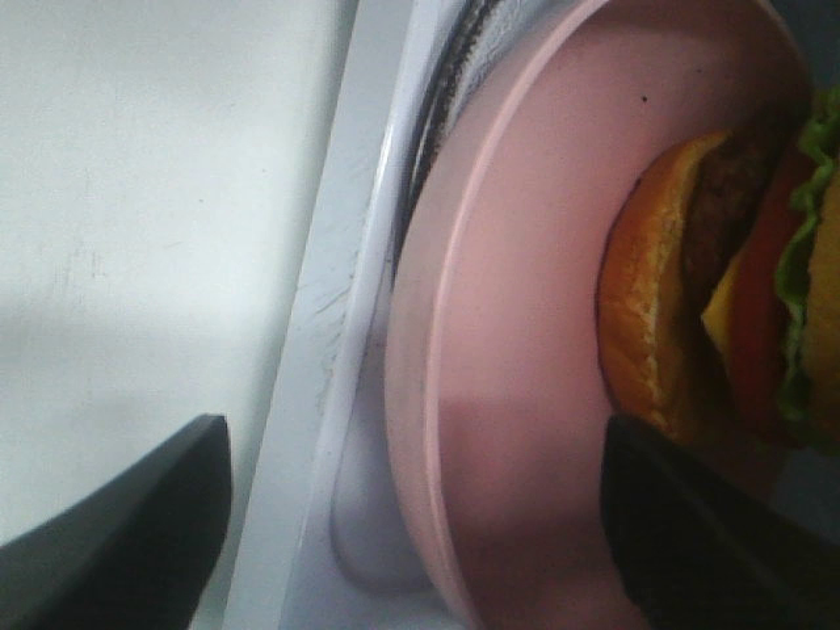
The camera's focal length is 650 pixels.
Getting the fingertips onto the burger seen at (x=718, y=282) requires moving 0.081 meters to the right, 0.011 meters up and 0.062 meters forward.
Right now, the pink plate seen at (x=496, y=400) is 0.073 meters from the gripper tips.
